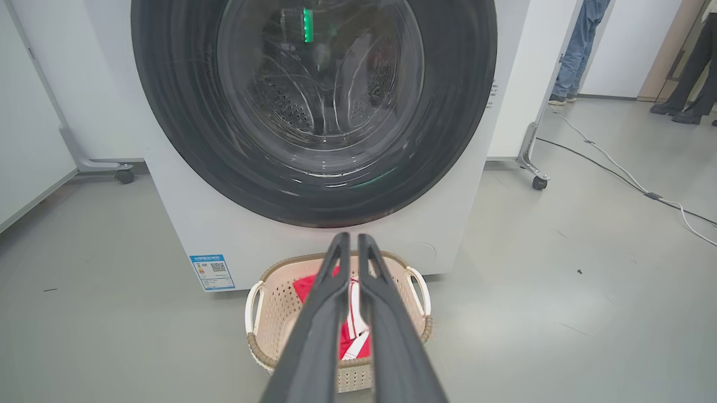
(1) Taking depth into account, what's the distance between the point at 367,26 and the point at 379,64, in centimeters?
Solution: 6 cm
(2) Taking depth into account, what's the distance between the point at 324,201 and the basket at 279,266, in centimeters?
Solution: 16 cm
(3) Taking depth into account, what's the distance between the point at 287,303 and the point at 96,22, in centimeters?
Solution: 53 cm
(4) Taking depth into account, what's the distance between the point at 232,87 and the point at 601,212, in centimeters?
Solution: 130 cm
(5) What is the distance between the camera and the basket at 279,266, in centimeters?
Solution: 53 cm
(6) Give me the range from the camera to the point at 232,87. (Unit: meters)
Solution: 0.41 m
